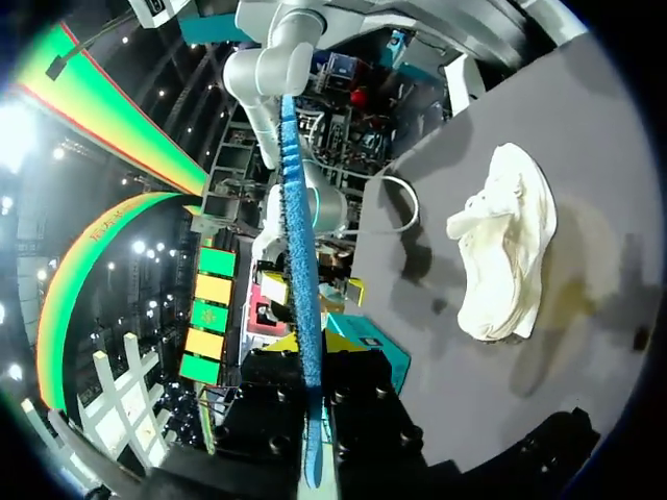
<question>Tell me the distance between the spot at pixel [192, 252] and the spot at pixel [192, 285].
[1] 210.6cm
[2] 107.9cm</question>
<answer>[2] 107.9cm</answer>
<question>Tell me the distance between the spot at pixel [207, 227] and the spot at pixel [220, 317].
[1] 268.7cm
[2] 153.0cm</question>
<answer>[1] 268.7cm</answer>
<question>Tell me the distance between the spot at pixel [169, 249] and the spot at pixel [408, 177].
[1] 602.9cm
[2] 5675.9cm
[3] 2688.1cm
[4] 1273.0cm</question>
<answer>[1] 602.9cm</answer>
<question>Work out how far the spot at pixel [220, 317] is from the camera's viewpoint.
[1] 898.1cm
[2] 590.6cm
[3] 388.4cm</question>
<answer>[2] 590.6cm</answer>
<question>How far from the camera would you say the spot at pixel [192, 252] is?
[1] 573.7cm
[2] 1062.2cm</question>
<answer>[1] 573.7cm</answer>
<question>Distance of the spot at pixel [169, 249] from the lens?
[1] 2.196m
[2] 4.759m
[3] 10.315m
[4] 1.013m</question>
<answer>[2] 4.759m</answer>
